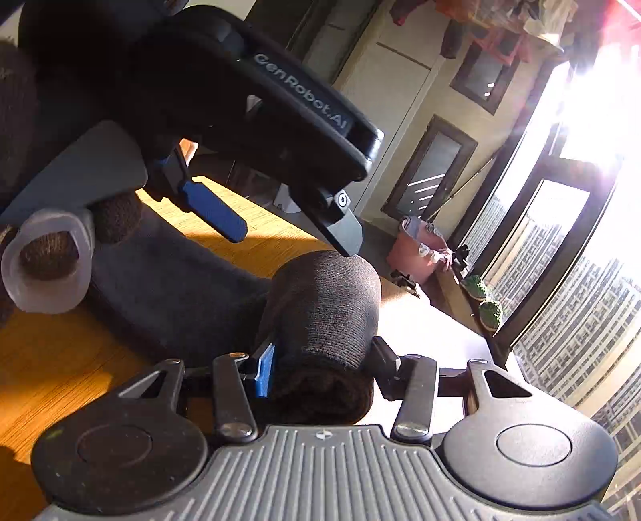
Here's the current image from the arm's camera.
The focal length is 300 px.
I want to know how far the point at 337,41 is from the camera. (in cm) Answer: Maybe 187.2 cm.
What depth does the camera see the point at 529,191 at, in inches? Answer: 61.4 in.
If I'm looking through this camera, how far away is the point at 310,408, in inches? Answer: Its depth is about 4.9 in.
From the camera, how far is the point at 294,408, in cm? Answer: Estimated at 12.6 cm.
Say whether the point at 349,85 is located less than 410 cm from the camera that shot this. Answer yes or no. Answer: Yes.
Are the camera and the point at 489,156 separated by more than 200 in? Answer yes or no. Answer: No.
